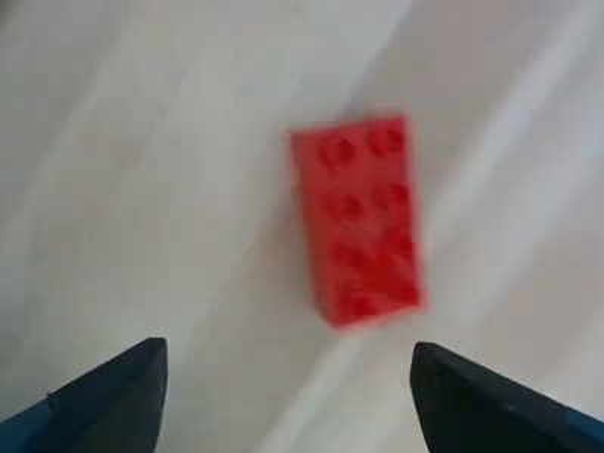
Q: Does the block seen at column 359, row 217 lie left or right of the jaws?
A: right
Q: For the block seen at column 359, row 217, give the up-or-down offset from the gripper's boresight in the wrist image. In centimeters, please.
A: up 2.1 cm
Q: Please tell me the depth of the block seen at column 359, row 217 as seen from the camera. In centimeters, please.
A: around 15.2 cm
